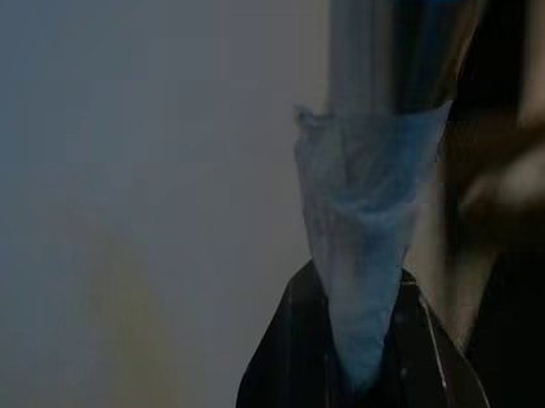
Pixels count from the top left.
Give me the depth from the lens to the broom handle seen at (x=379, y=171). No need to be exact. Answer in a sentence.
The depth is 0.06 metres.
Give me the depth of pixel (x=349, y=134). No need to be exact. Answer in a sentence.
The depth is 0.06 metres.
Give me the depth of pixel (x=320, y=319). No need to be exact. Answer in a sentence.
The depth is 0.07 metres.
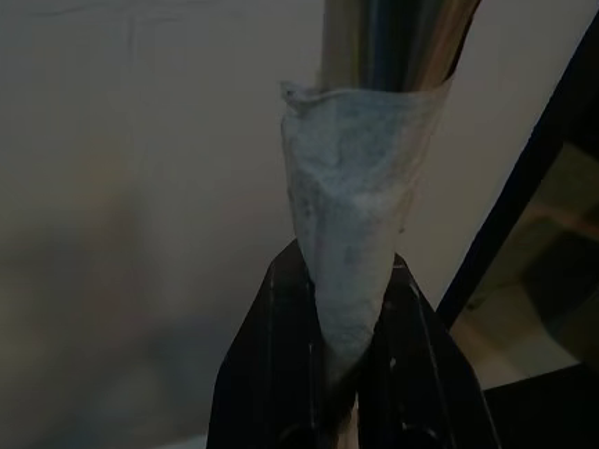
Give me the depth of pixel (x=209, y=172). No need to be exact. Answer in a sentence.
The depth is 0.31 metres.
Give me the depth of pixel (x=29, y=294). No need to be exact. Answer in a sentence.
The depth is 0.35 metres.
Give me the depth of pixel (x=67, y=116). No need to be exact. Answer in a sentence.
The depth is 0.26 metres.
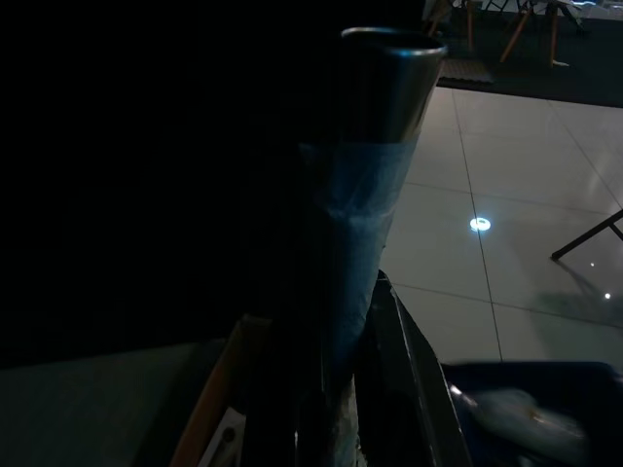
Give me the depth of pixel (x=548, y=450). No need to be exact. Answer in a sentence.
The depth is 0.60 metres.
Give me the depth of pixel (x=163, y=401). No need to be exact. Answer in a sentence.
The depth is 0.81 metres.
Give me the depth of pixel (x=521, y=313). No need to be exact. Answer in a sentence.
The depth is 1.01 metres.
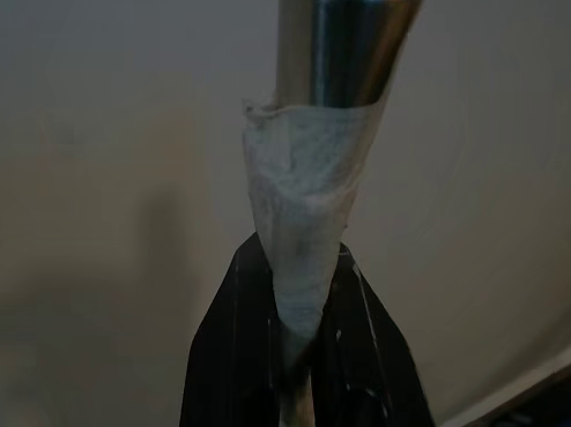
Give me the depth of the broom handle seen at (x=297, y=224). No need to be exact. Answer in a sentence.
The depth is 0.07 metres.
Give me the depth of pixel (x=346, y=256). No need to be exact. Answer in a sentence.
The depth is 0.08 metres.
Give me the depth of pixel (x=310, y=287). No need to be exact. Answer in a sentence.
The depth is 0.07 metres.
